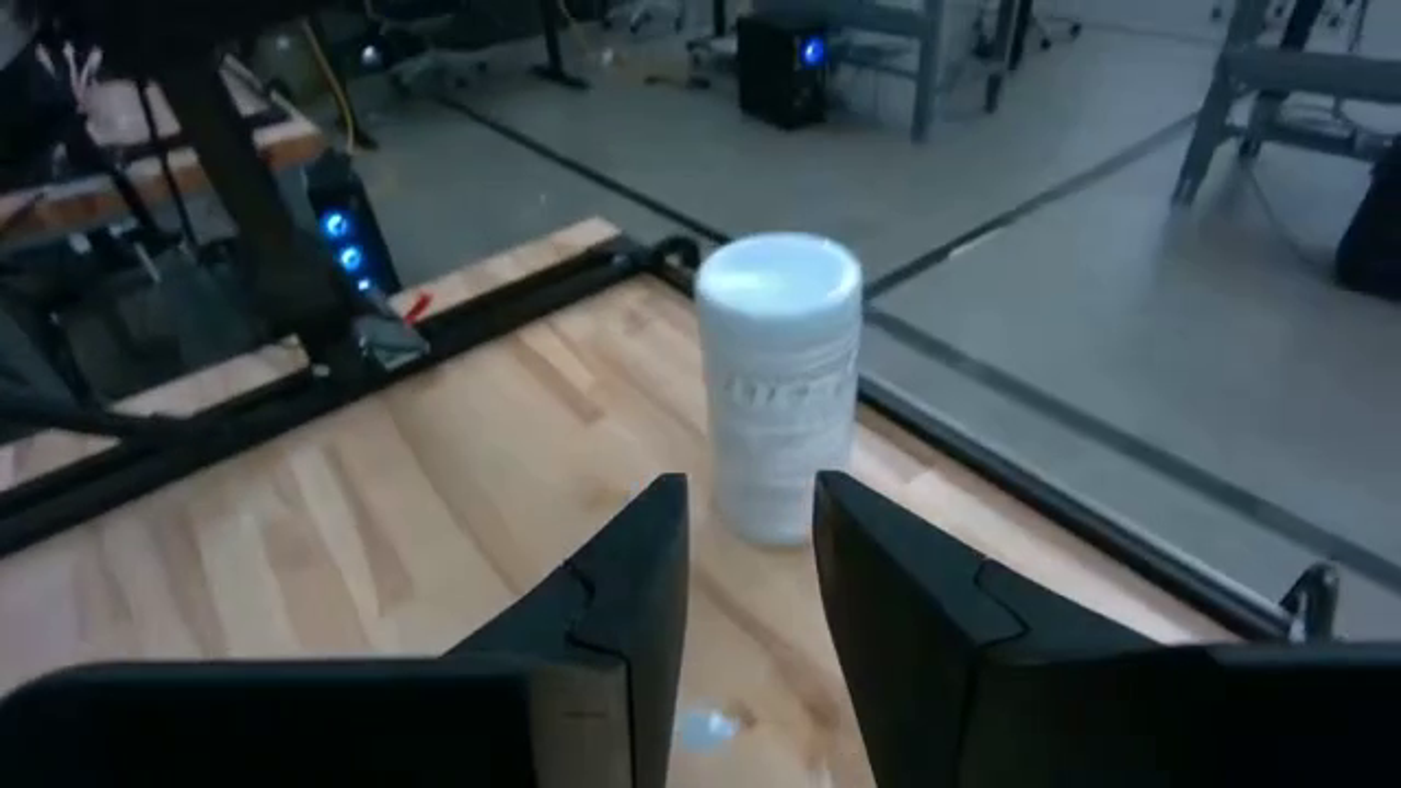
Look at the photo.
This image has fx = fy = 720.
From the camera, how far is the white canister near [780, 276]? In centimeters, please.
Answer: 45 cm.
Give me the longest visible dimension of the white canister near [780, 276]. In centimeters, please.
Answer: 23 cm.
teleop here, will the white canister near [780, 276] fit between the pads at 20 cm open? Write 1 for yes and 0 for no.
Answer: 1
